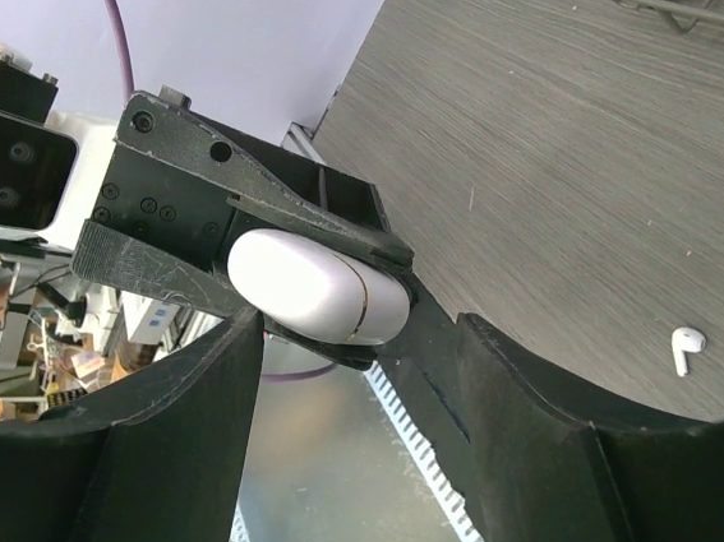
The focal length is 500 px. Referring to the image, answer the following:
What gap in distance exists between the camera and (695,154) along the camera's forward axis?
33.6cm

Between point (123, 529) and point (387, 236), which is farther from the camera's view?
point (387, 236)

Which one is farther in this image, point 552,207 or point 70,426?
point 552,207

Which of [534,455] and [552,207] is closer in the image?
[534,455]

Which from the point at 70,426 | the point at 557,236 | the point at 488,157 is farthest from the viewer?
the point at 488,157

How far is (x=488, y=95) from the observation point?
1.595 feet

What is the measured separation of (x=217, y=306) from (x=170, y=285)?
0.84 inches

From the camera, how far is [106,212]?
195 millimetres

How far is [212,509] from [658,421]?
0.271 feet

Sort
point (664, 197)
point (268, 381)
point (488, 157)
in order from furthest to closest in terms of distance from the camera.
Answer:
point (268, 381), point (488, 157), point (664, 197)

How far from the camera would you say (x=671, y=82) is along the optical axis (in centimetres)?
35.5

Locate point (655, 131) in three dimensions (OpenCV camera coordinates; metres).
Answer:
(0.215, -0.102, 0.359)

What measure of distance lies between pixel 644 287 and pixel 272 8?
57.6 cm

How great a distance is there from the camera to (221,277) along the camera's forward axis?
175mm

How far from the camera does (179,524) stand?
84 mm

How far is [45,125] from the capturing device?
7.87 inches

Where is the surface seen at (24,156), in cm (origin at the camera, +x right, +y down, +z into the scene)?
(-12.8, -4.4, 18.8)

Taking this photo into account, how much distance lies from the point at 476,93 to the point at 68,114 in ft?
1.290

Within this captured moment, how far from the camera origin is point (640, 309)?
0.350m

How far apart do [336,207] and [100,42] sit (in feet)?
1.844

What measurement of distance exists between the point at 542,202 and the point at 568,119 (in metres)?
0.072

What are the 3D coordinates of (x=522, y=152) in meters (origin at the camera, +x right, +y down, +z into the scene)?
(0.145, -0.107, 0.446)

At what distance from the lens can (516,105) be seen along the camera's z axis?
0.458 metres
